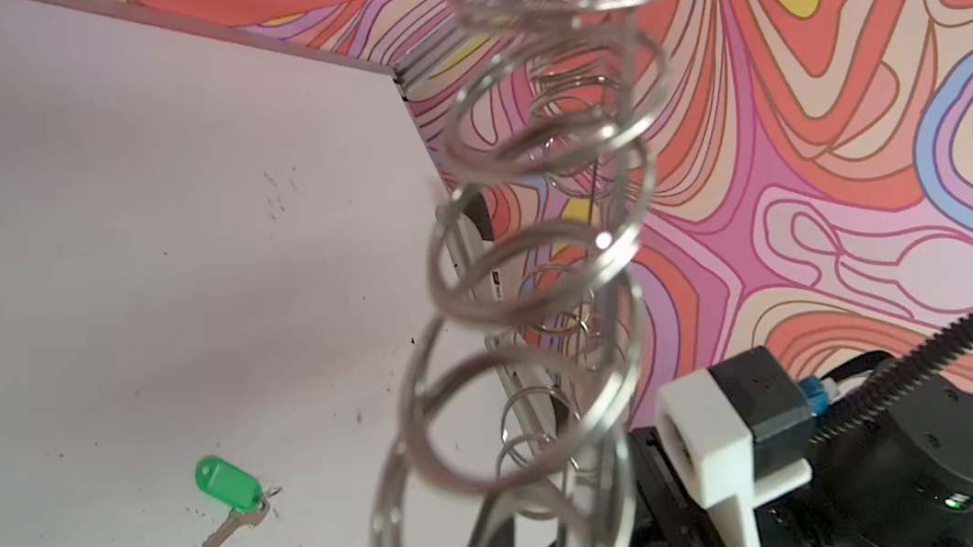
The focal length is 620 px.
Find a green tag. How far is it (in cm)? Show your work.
Position in the image: (224, 481)
Edge pixels: (196, 466), (260, 503)
Size in the image = √((260 − 196)² + (503 − 466)²) = 74 px
Real size ≈ 5.0 cm
Distance = focal length × real size / size in the image = 620 × 5.0 / 74 = 41.9 cm
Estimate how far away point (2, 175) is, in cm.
40.3
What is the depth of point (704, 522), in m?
0.262
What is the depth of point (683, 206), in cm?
81.1
